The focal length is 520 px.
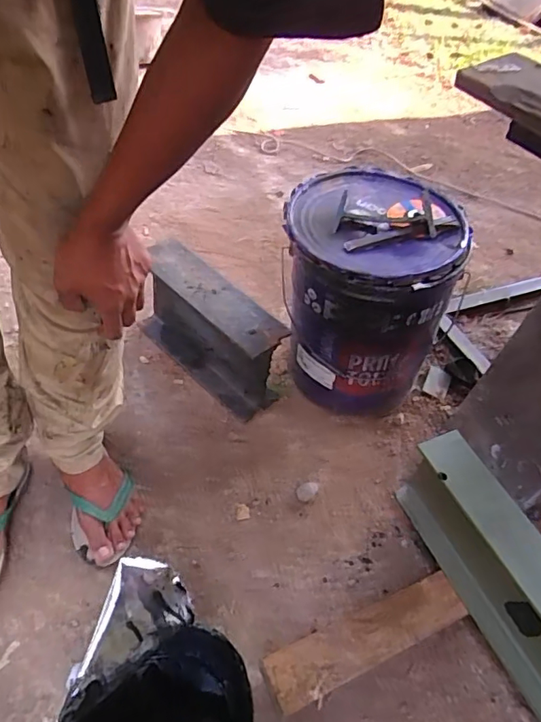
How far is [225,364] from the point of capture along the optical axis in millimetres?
1073

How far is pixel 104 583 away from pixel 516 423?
0.720 m

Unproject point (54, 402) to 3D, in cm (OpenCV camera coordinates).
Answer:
(-31.2, 6.0, 75.5)

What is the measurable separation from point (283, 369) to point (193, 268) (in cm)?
29.4

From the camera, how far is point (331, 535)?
89.5 cm

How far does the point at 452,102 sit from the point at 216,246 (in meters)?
1.640

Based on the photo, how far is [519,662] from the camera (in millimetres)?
737

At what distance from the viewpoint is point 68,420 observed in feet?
2.585

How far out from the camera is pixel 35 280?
0.593 meters

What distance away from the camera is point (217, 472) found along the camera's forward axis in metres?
0.959

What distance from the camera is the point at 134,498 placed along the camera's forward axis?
87.6cm

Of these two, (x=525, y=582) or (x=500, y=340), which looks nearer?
(x=525, y=582)

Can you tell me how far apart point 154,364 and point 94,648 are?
2.178 ft

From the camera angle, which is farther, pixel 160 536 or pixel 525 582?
pixel 160 536

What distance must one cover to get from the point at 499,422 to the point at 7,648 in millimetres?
847

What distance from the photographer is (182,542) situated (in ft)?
2.784

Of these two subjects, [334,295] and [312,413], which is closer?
[334,295]

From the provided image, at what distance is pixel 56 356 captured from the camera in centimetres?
69.7

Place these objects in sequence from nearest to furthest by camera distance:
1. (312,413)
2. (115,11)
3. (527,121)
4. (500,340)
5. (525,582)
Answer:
1. (115,11)
2. (527,121)
3. (525,582)
4. (312,413)
5. (500,340)

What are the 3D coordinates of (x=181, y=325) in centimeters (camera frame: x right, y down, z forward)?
(-18.6, -7.5, 109.8)

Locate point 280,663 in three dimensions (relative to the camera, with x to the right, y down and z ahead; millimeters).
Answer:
(13, 410, 711)

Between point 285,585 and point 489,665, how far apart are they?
0.322 meters

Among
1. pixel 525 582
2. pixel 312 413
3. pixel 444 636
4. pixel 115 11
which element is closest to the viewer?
pixel 115 11
